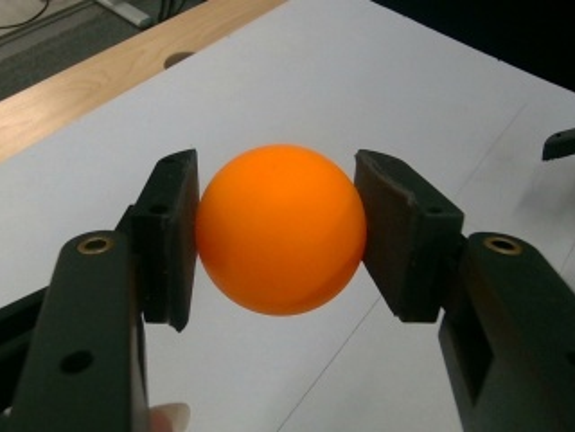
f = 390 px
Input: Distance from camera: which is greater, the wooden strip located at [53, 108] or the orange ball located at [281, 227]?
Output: wooden strip
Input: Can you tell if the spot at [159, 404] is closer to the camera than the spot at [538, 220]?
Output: yes
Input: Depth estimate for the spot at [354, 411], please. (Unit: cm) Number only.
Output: 23.7
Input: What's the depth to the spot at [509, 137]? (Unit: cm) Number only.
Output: 40.4
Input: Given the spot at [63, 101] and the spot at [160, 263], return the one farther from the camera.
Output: spot at [63, 101]
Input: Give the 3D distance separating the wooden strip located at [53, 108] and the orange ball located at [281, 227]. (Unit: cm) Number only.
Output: 38.5
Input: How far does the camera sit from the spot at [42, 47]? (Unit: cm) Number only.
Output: 146.2
